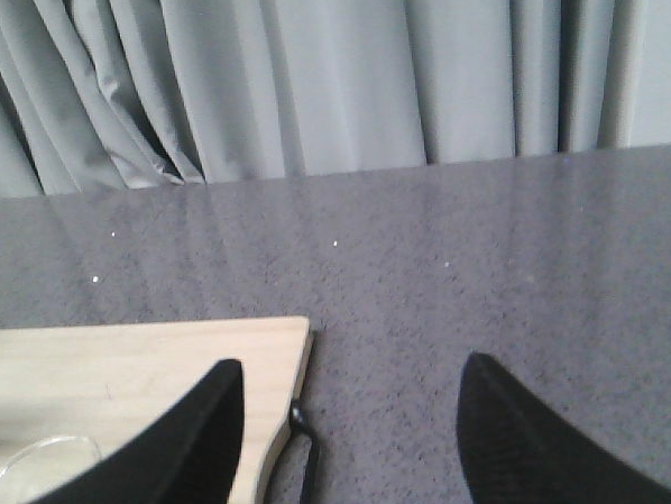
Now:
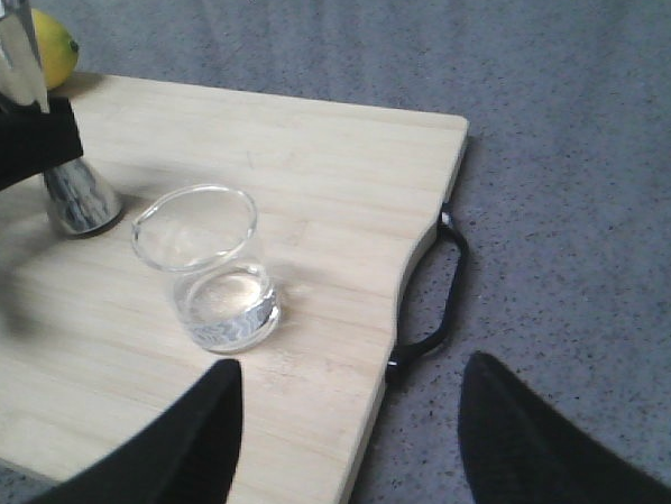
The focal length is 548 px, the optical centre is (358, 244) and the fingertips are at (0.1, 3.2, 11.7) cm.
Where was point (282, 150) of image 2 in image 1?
[140, 377]
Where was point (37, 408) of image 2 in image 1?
out of view
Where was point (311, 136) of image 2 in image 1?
[168, 359]
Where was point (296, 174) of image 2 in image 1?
[154, 399]
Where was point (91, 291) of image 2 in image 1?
out of view
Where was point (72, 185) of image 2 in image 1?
out of view
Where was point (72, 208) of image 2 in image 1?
out of view
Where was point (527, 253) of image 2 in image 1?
[372, 430]
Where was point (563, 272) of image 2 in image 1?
[402, 442]
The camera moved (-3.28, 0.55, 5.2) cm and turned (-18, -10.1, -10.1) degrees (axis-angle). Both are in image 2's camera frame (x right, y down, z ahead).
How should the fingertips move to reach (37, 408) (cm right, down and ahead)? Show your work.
Same point in image 1: out of view, so can't triangulate
Depth ≈ 23.4 cm
Right of the camera = (x − centre x) × depth / focal length = (37 − 358) × 23.4 / 548 = -13.7 cm
Down from the camera = (y − centre y) × depth / focal length = (408 − 244) × 23.4 / 548 = 7.0 cm
From the fingertips = (right, down, depth) − fingertips = (-13.7, 7.0, 23.4) − (0.1, 3.2, 11.7) = (-13.8, 3.8, 11.7) cm
Would the fingertips close on that exact spot? no
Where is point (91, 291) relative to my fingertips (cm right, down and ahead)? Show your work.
Same point in image 1: out of view, so can't triangulate
Depth ≈ 27.9 cm
Right of the camera = (x − centre x) × depth / focal length = (91 − 358) × 27.9 / 548 = -13.6 cm
Down from the camera = (y − centre y) × depth / focal length = (291 − 244) × 27.9 / 548 = 2.4 cm
From the fingertips = (right, down, depth) − fingertips = (-13.6, 2.4, 27.9) − (0.1, 3.2, 11.7) = (-13.7, -0.8, 16.2) cm
Would the fingertips close on that exact spot? no
